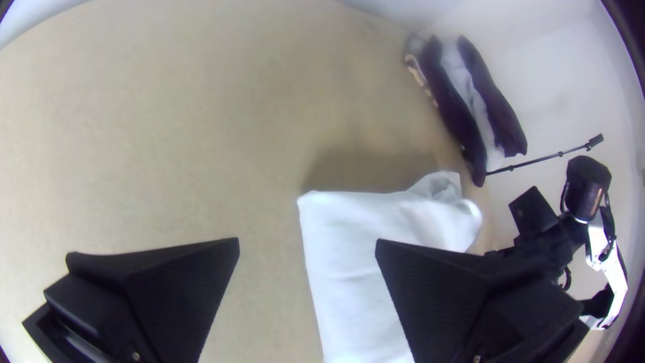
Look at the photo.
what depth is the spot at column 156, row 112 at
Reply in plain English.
In camera coordinates, the spot at column 156, row 112 has a depth of 5.9 in.
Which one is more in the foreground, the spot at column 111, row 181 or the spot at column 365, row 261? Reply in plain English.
From the camera's viewpoint, the closer of the spot at column 111, row 181 and the spot at column 365, row 261 is the spot at column 111, row 181.
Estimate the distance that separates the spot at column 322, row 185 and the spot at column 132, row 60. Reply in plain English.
Going straight from the spot at column 322, row 185 to the spot at column 132, row 60 covers 8.6 in.
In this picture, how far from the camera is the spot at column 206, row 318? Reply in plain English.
The spot at column 206, row 318 lies at roughly 2.9 in from the camera.
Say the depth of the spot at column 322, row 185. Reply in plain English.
The spot at column 322, row 185 is at a depth of 8.5 in.
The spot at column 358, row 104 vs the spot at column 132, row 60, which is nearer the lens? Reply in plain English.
Of the spot at column 358, row 104 and the spot at column 132, row 60, the one in front from the camera's view is the spot at column 132, row 60.
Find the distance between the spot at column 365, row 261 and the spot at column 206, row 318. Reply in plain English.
The spot at column 206, row 318 lies at a distance from the spot at column 365, row 261 of about 5.5 in.
